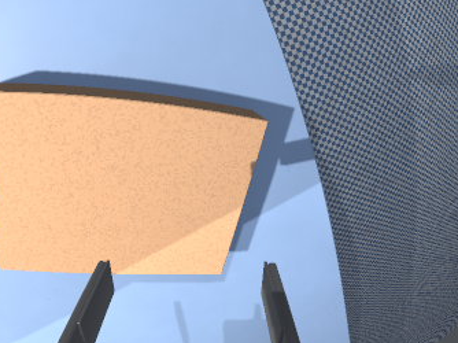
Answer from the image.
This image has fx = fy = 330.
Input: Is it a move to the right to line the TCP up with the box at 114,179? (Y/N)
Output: N
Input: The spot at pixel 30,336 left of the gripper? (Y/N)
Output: Y
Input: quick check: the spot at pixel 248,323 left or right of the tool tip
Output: right
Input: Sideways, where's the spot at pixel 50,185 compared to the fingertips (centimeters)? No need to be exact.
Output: 10 cm to the left
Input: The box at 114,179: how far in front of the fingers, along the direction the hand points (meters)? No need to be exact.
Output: 0.09 m
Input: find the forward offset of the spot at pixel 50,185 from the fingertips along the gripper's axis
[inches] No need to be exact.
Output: 3 in
